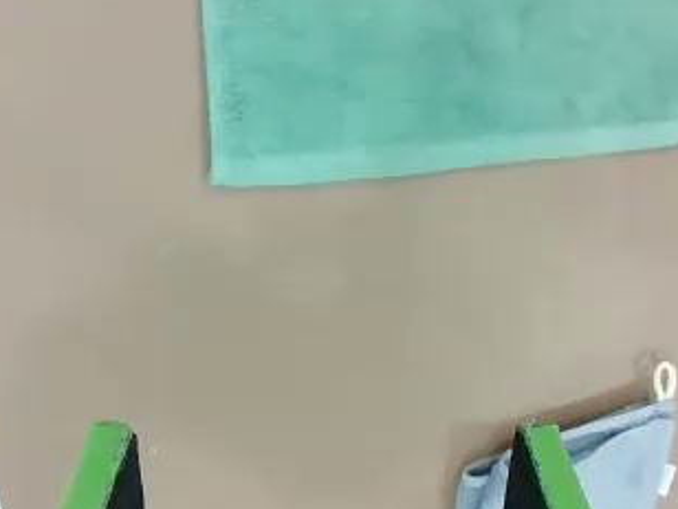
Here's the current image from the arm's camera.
Estimate how far from the lens the spot at pixel 320,278 is.
about 47.1cm
I need to know: is the spot at pixel 300,239 over 100cm from the camera? True or false?
false
Does the spot at pixel 49,278 fall at a range of less than 20cm from the camera? True or false?
false
